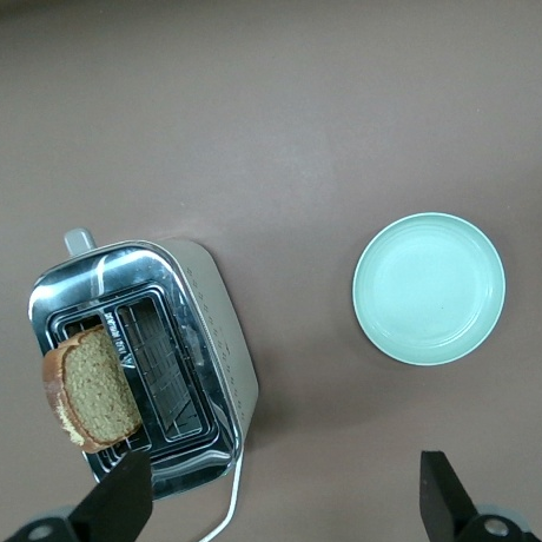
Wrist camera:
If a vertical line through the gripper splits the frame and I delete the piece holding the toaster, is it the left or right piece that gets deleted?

left

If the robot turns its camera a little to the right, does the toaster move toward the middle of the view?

no

